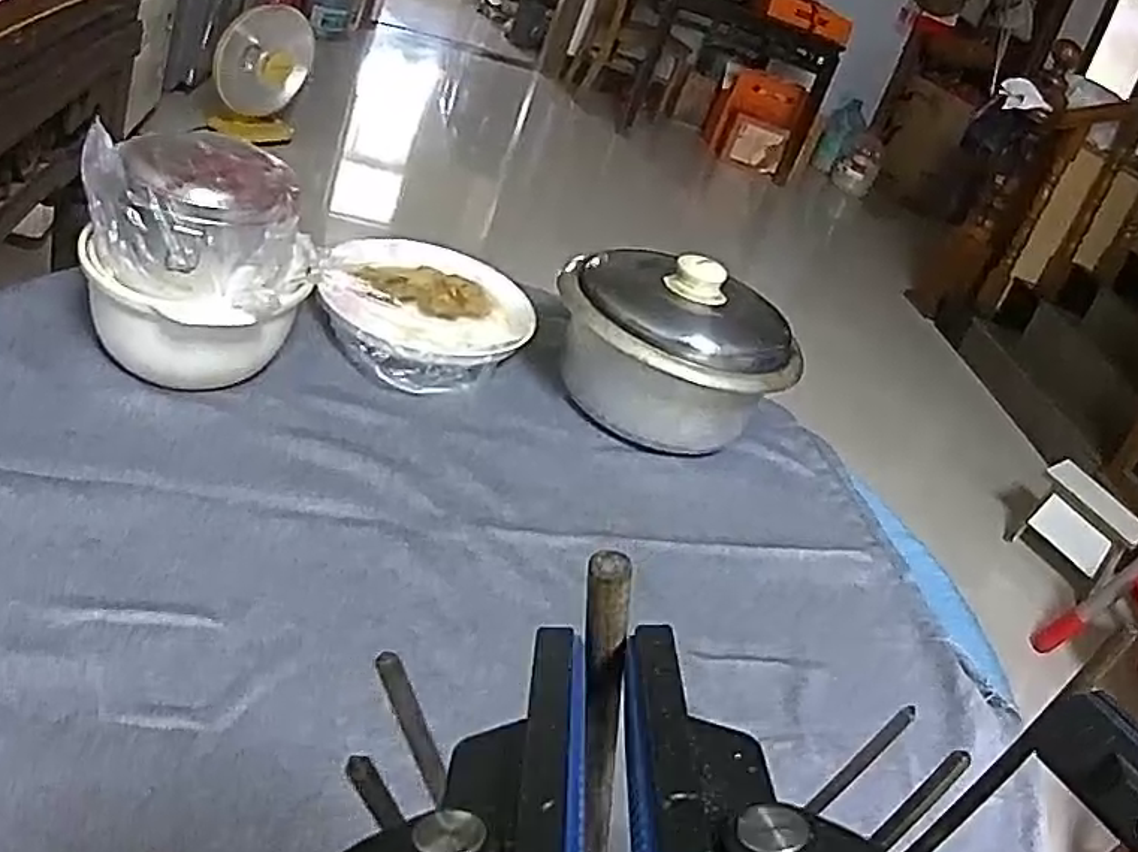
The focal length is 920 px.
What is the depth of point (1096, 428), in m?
2.556
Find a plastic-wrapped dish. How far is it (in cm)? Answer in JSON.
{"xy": [428, 319], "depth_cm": 78.6}
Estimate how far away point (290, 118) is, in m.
2.942
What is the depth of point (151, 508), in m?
0.521
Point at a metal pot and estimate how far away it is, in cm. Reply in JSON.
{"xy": [678, 353], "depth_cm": 71.9}
